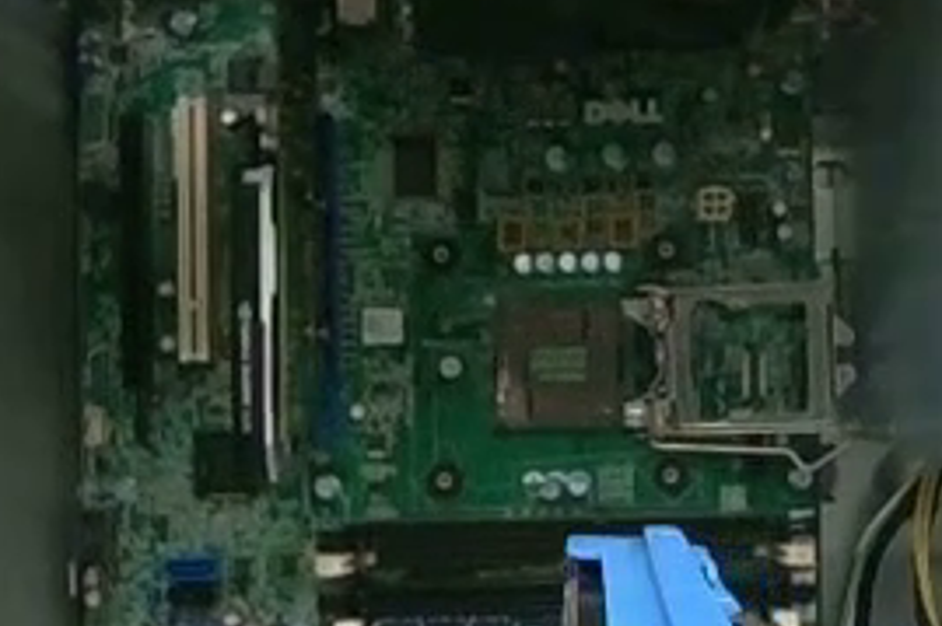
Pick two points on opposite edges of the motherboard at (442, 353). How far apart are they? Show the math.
Real size ≈ 24.3 cm
Opposite edges: (87, 356), (833, 350)
Size in pixels = √((833 - 87)² + (356 - 350)²) = 746 px
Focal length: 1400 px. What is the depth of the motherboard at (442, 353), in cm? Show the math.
Depth = focal length × real size / size in pixels = 1400 × 24.3 / 746 = 45.6 cm
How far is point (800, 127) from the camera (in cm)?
46.3
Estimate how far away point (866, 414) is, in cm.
42.4
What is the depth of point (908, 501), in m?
0.449
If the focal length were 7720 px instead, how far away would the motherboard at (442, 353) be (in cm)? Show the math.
Depth = focal length × real size / size in pixels = 7720 × 24.3 / 746 = 251.5 cm
